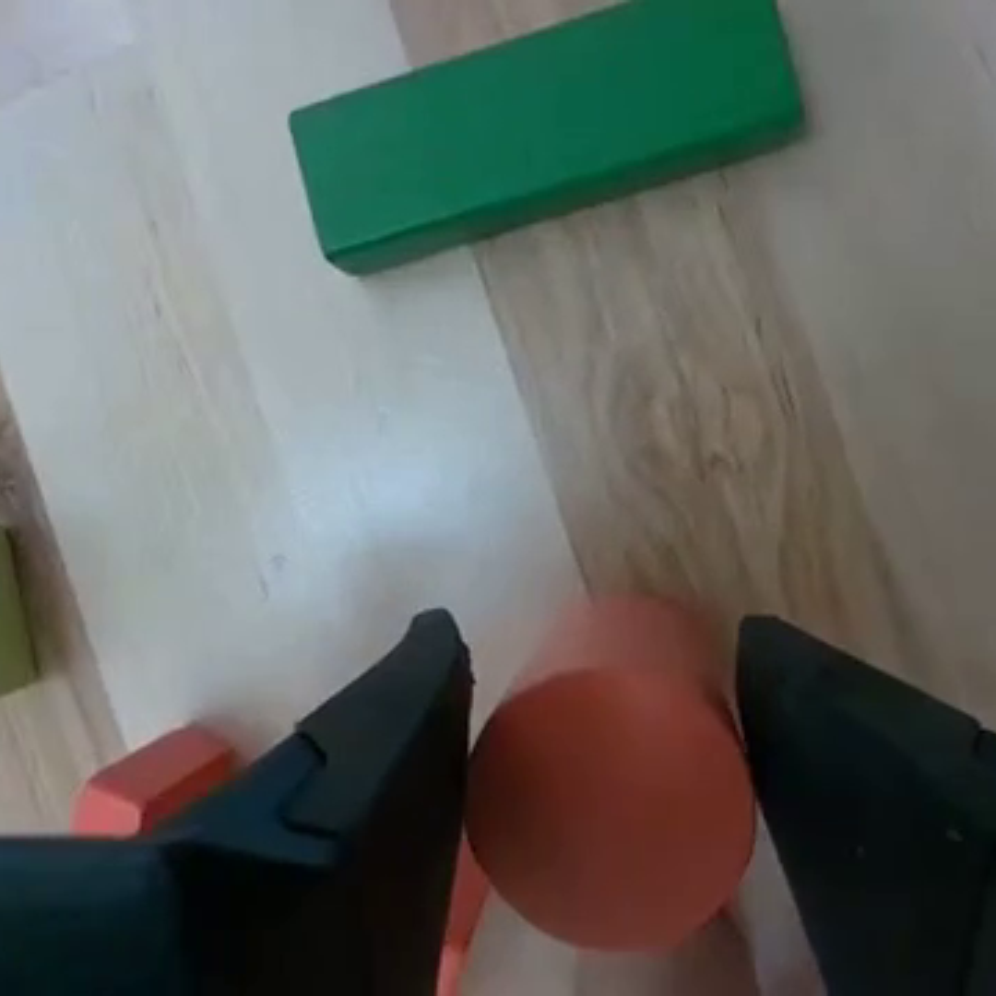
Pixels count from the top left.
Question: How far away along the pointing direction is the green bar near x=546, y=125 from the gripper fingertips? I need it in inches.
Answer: ~2 in

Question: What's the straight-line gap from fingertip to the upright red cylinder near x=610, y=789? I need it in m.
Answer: ~0.02 m

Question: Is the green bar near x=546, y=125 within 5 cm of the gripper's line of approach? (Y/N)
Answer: N

